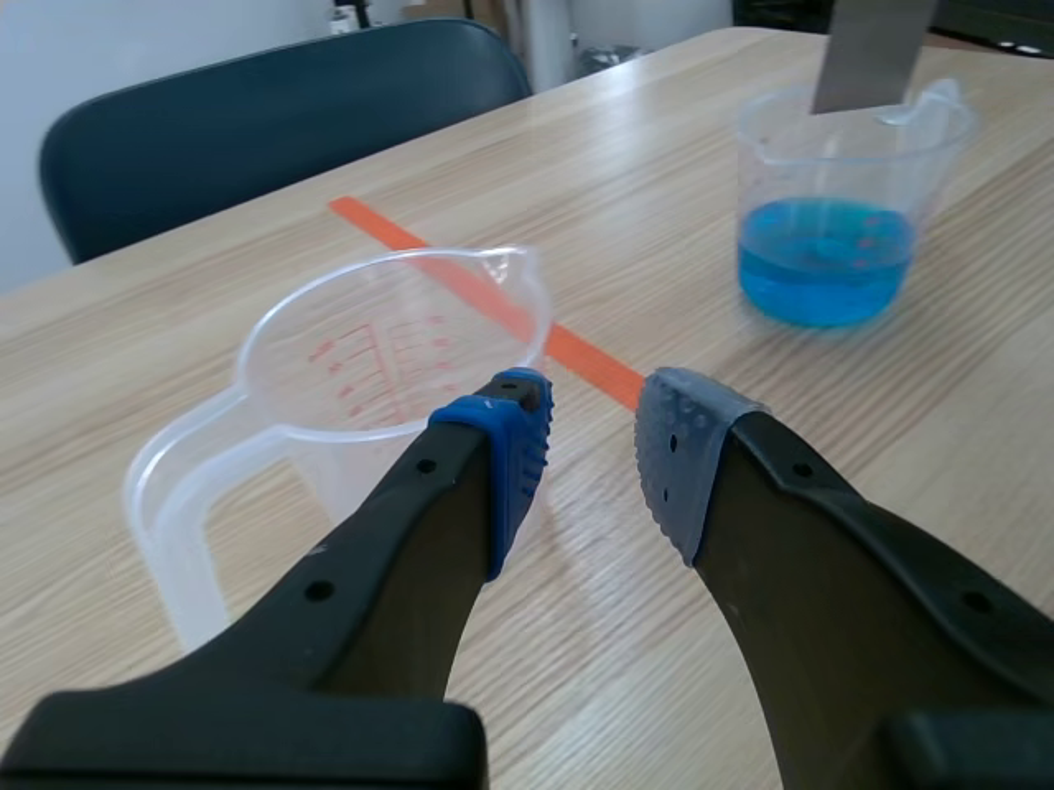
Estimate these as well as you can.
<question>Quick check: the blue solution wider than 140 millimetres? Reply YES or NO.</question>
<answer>NO</answer>
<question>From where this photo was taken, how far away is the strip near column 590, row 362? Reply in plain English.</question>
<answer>The distance from the camera to the strip near column 590, row 362 is 305 millimetres.</answer>
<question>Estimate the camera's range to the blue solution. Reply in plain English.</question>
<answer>The estimated depth of the blue solution from the camera is 275 millimetres.</answer>
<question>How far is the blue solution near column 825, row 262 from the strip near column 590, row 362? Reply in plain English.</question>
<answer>Measured in 3D, the distance from the blue solution near column 825, row 262 to the strip near column 590, row 362 is 110 millimetres.</answer>
